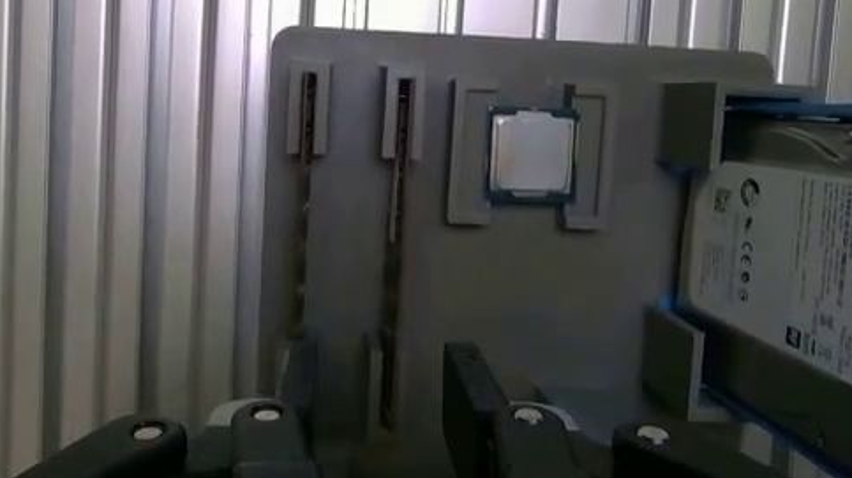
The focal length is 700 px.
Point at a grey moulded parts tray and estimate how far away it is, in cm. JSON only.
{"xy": [376, 113], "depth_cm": 27.7}
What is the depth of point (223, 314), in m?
0.293
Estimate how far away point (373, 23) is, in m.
0.284
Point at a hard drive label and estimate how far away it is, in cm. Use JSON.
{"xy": [787, 258], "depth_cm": 22.0}
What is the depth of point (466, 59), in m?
0.277
